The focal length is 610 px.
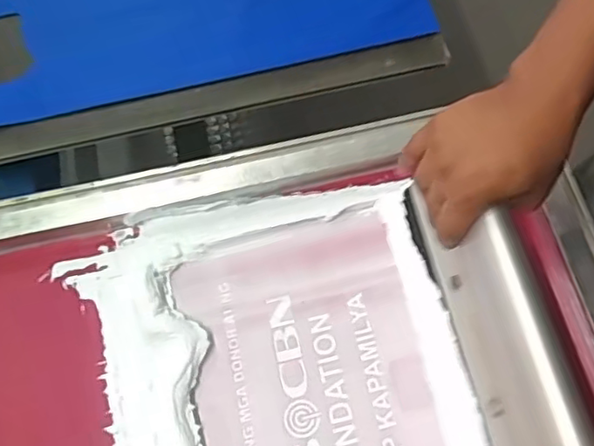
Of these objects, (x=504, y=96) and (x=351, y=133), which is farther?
(x=351, y=133)

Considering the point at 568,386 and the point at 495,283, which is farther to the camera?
the point at 495,283

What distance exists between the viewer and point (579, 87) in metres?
0.376

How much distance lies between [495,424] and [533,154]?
201 mm

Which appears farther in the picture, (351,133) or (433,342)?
(351,133)

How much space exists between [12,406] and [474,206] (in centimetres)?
39.4

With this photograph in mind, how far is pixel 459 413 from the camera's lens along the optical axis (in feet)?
1.588

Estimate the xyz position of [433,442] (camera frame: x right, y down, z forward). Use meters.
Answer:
(0.110, 0.175, 0.493)

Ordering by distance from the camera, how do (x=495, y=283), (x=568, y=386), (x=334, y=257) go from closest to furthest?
(x=568, y=386), (x=495, y=283), (x=334, y=257)

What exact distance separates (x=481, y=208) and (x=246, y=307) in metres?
0.229

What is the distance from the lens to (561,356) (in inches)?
15.79

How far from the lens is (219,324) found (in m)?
0.537

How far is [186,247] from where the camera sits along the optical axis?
0.562 metres

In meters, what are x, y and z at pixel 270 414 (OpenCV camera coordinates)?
(-0.021, 0.156, 0.510)

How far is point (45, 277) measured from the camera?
56.6cm

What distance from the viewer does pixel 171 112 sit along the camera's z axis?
0.623 m

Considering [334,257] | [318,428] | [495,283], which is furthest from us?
[334,257]

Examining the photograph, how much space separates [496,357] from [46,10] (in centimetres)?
59.2

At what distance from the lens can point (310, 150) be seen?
56.7cm

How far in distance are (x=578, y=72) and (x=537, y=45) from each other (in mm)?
36

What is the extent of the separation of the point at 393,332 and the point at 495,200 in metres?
0.165

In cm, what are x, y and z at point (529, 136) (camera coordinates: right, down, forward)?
(15.2, -5.7, 38.8)

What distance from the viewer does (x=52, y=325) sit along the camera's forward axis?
541 mm
